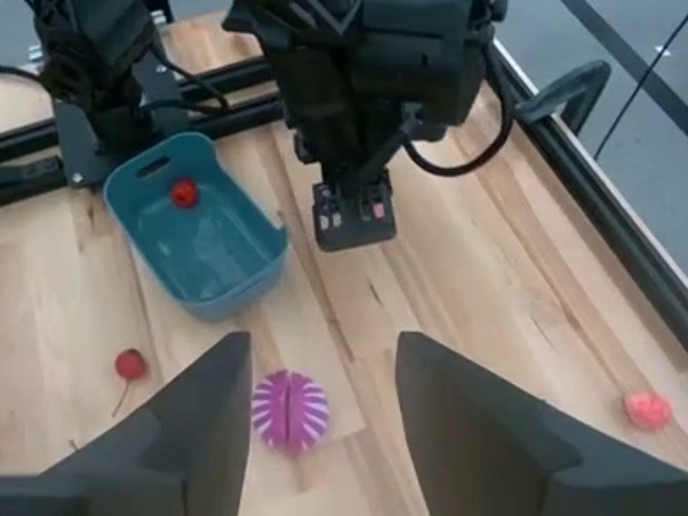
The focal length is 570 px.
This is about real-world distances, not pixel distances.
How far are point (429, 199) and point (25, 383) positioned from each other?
14.99 inches

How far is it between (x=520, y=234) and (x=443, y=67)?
0.816 ft

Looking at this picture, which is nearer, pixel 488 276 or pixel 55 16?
pixel 55 16

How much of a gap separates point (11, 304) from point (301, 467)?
285 millimetres

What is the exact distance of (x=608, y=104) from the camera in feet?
5.79

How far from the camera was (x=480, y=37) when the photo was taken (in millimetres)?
310

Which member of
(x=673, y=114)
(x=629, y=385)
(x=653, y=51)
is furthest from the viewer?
(x=653, y=51)

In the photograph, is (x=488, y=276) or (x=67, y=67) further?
(x=488, y=276)

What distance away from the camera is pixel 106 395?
1.404 ft

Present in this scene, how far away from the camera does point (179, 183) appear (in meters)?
0.50

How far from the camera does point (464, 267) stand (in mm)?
497

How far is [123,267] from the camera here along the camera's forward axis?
1.585 ft

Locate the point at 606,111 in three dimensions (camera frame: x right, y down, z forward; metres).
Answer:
(0.762, -0.432, 1.754)

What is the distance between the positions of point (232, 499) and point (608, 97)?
1.95 metres

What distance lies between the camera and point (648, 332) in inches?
18.73

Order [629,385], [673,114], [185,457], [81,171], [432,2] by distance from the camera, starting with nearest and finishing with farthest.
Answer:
[185,457], [432,2], [629,385], [81,171], [673,114]

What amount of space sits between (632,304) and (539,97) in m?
0.20

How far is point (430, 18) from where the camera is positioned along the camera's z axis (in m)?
0.30

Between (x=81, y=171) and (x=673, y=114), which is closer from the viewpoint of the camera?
(x=81, y=171)

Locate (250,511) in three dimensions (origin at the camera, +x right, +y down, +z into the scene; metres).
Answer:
(-0.067, 0.179, 0.394)

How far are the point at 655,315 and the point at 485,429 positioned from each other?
471 mm

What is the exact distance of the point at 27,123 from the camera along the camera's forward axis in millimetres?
555

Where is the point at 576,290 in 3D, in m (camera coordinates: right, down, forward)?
(0.189, 0.027, 0.491)
